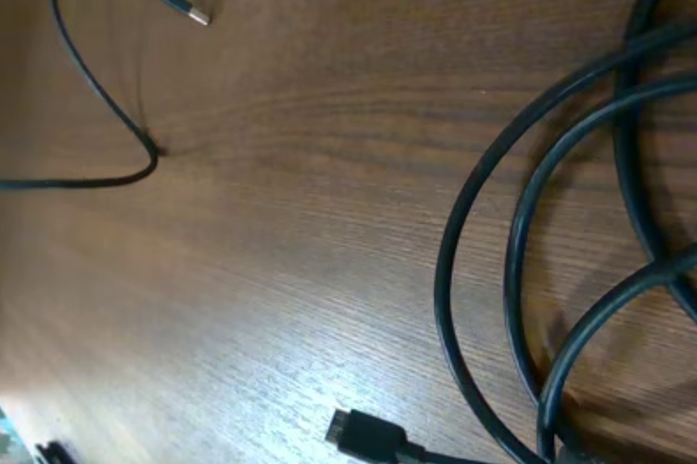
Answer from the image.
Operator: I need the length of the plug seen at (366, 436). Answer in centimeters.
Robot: approx. 3.2 centimeters
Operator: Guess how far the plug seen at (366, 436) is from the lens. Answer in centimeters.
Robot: approx. 19.0 centimeters
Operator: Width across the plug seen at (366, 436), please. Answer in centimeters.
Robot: approx. 1.4 centimeters
